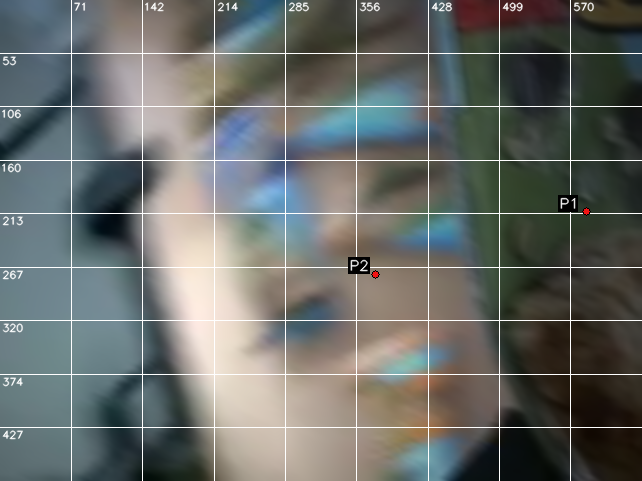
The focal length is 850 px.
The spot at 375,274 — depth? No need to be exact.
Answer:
37 cm.
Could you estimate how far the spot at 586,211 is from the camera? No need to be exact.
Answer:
8 cm.
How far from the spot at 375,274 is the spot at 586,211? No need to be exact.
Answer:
29 cm.
